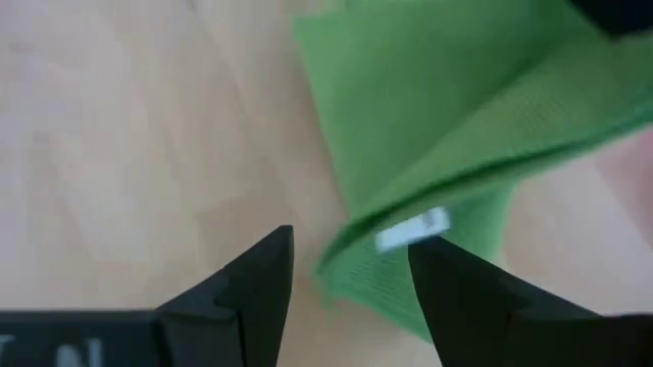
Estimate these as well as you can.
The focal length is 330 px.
How far away from the viewer does the point at 124,246 sit (metres)?
approximately 0.149 meters
I'd like the distance from the camera to the point at 69,109. (Unit: metres)
approximately 0.160 meters
Estimate the camera's range to the point at 140,233. (Unit: metres)
approximately 0.152 meters
Tell me the distance between the camera and the point at 183,182. (Unit: metres)
approximately 0.161 meters
distance from the point at 183,182 to the point at 140,233 (metres)?
approximately 0.030 meters
please estimate depth for the point at 218,45
(Unit: metres)
approximately 0.182 meters
Looking at this photo, what's the depth of the point at 137,163 (metres)?
approximately 0.159 meters
